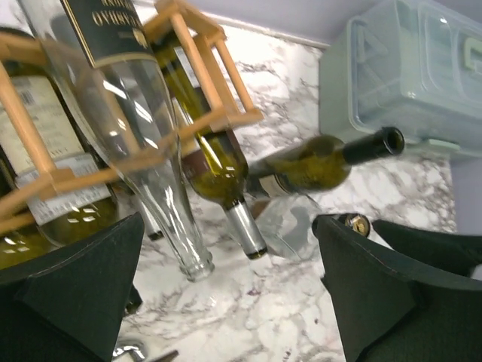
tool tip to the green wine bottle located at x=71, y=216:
0.19 m.
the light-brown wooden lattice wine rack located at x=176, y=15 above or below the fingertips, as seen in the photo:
Above.
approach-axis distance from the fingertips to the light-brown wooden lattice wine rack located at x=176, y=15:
0.21 m.
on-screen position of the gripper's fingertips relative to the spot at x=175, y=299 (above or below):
Above.
